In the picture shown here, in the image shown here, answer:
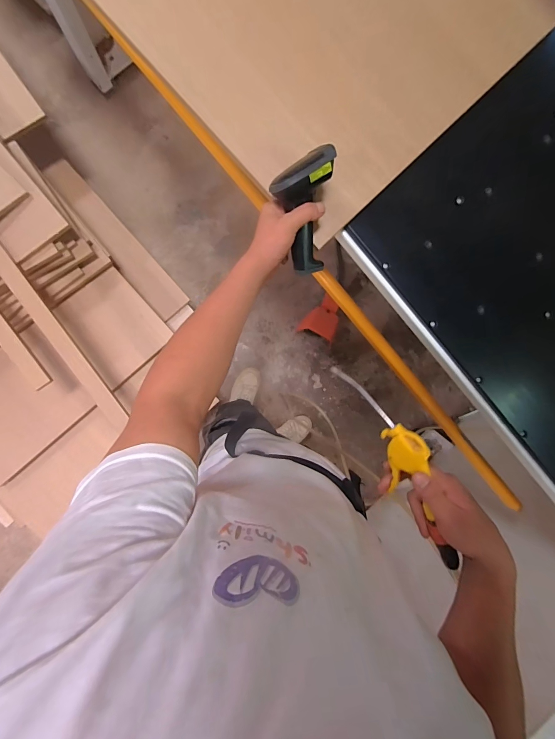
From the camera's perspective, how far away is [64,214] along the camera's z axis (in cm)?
99.2

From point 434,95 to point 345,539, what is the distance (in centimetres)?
65.2

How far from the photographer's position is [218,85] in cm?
48.9

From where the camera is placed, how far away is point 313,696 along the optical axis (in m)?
0.181

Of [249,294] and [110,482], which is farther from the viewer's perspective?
[249,294]

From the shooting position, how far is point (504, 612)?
1.214 feet

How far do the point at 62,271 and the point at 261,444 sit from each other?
2.775 feet

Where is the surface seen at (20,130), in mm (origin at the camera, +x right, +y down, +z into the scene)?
(-717, -667, 930)

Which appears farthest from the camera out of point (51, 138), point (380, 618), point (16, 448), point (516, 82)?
point (51, 138)

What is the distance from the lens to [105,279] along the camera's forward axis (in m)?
1.056

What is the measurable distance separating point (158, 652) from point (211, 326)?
31.0cm

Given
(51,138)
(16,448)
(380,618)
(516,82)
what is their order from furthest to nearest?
(51,138) > (16,448) > (516,82) > (380,618)

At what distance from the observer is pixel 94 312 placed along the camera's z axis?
1.069 meters

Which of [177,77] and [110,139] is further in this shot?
[110,139]

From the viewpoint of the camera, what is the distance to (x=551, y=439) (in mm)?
609

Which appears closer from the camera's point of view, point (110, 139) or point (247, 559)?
point (247, 559)

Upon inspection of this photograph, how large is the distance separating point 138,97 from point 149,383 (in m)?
1.357

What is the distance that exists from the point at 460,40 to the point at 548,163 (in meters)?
0.235

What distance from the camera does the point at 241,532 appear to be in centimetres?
26.6

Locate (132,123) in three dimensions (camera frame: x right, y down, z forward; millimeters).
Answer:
(-538, -914, 1237)

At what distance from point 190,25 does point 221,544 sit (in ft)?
2.183

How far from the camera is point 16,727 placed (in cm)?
12.7

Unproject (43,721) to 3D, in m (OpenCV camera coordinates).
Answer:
(-0.091, 0.137, 0.130)
